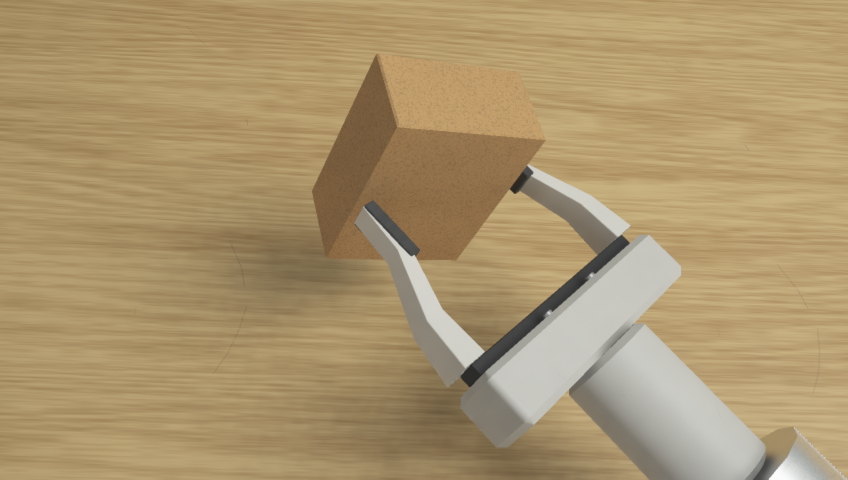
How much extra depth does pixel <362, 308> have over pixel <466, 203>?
roughly 91 mm
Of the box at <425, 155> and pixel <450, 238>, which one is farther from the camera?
pixel <450, 238>
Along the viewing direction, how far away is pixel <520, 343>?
roughly 338 mm
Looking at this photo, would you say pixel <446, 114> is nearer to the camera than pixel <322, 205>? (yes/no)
yes
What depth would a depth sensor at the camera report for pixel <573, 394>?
roughly 359 mm
